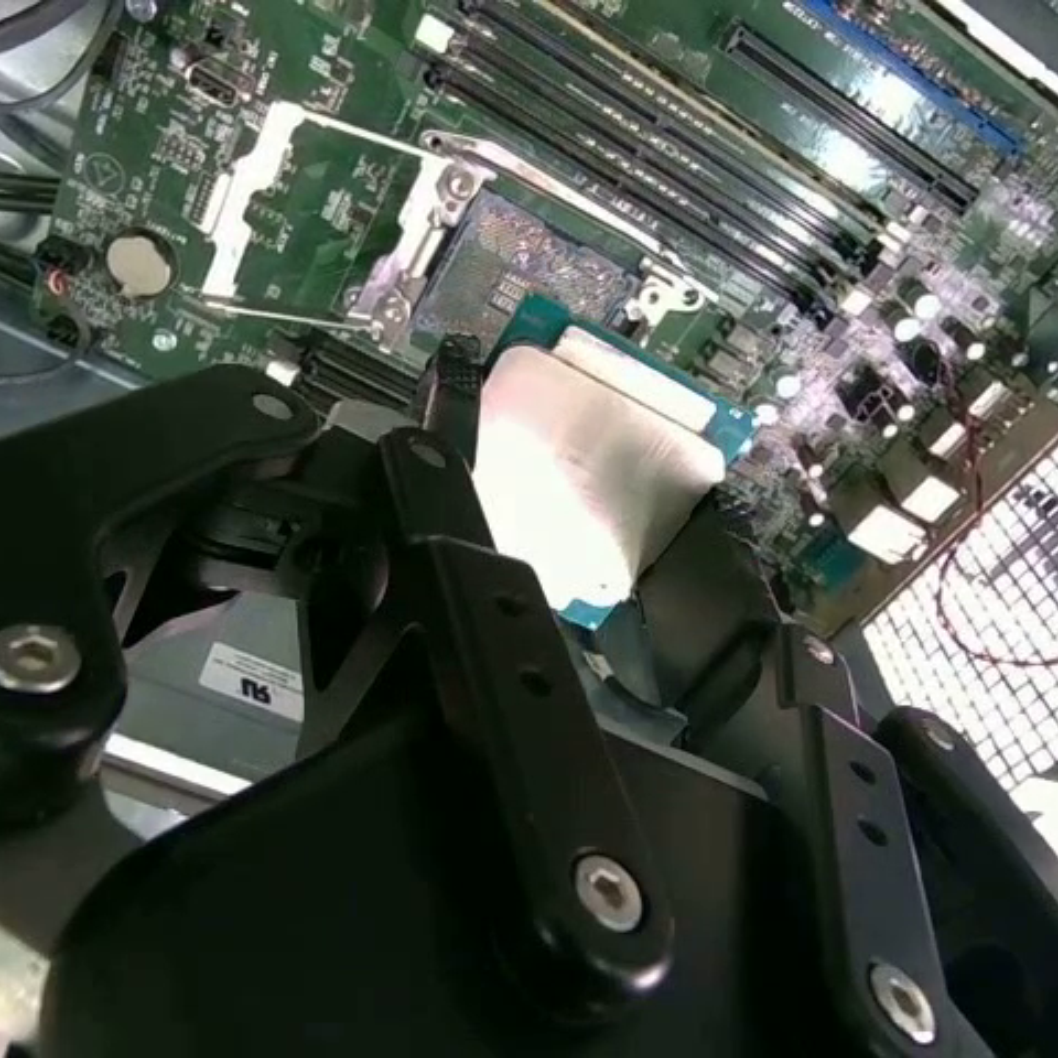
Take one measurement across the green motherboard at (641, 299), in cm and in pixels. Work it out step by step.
True span: about 32.2 cm
Edge pixels: (73, 299), (1048, 299)
Span in the image = 1048 - 73 = 975 px
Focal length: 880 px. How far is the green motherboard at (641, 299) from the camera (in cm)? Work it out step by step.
Distance = focal length * true span / span in the image = 880 * 32.2 / 975 = 29.1 cm
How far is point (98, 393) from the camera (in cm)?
29.2
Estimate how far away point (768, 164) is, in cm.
25.9
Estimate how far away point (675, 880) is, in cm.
7.4
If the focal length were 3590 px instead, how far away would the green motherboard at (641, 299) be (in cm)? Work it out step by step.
Distance = focal length * true span / span in the image = 3590 * 32.2 / 975 = 118.6 cm
